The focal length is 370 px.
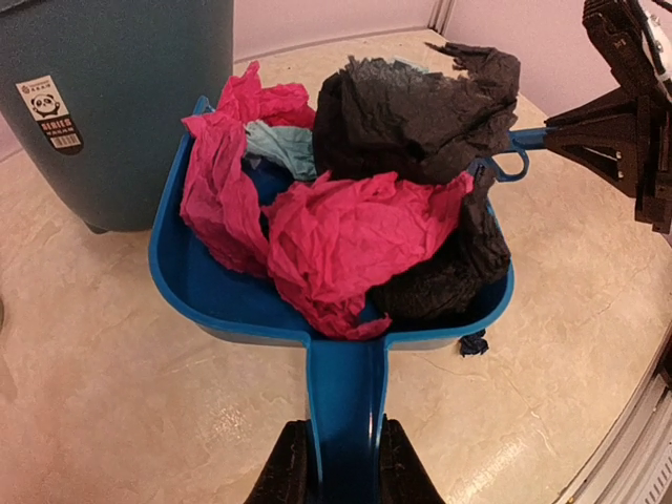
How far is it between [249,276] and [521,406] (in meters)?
0.300

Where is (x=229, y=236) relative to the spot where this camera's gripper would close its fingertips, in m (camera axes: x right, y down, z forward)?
(-0.032, -0.055, 0.008)

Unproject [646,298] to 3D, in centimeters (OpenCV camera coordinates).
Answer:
(41.7, 6.2, 37.7)

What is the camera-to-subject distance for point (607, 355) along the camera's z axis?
32.9 centimetres

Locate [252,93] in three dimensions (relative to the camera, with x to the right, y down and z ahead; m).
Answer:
(-0.031, -0.058, 0.125)

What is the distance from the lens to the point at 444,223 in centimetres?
9.3

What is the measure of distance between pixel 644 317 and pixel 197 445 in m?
0.523

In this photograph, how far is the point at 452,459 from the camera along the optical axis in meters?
0.267

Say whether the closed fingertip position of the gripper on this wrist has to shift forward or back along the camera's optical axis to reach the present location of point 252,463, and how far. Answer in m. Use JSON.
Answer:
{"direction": "forward", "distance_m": 0.158}

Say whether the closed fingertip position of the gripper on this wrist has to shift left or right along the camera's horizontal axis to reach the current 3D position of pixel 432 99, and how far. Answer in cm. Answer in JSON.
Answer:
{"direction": "right", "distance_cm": 2.2}

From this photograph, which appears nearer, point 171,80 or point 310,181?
point 310,181

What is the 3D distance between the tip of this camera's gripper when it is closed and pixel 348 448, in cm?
1.5

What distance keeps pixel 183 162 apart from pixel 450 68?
2.053ft

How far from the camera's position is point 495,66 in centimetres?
8.2

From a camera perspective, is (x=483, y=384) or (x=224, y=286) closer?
(x=224, y=286)

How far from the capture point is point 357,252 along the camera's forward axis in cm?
8.8

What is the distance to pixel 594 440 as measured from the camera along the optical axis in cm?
27.7

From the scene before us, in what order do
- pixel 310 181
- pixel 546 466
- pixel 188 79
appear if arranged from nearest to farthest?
1. pixel 310 181
2. pixel 188 79
3. pixel 546 466

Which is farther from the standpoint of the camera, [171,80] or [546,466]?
[546,466]

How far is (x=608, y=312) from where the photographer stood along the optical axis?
14.14 inches

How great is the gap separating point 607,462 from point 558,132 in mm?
323

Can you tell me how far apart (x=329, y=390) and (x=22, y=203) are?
0.488 metres

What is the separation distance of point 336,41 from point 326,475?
686 mm

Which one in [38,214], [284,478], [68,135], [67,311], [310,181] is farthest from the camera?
[38,214]

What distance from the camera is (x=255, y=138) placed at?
11.7 cm

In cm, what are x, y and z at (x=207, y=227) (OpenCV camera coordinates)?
(-3.8, -0.7, 10.4)

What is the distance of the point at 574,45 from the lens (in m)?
0.501
